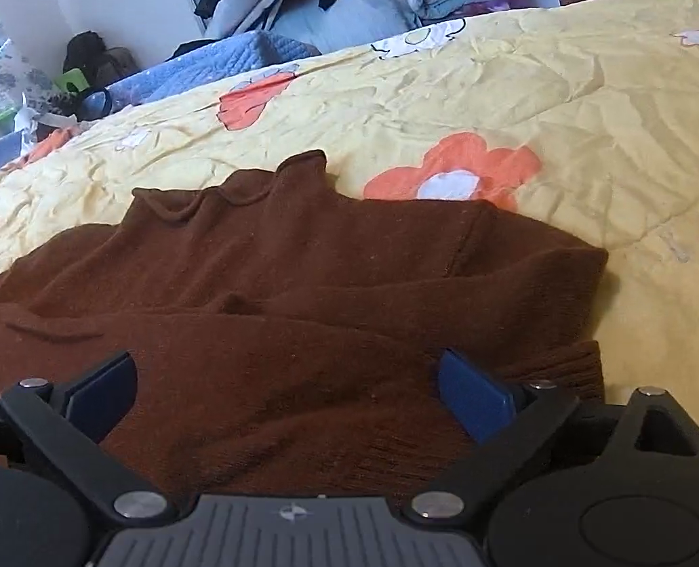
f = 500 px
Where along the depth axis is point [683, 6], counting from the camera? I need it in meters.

0.344 m

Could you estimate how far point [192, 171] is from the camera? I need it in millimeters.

380 mm

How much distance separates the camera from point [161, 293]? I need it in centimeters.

24.3 cm

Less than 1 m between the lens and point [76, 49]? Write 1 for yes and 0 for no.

0

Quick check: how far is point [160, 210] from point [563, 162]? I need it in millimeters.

248 mm

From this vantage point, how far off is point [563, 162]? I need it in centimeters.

23.0 cm

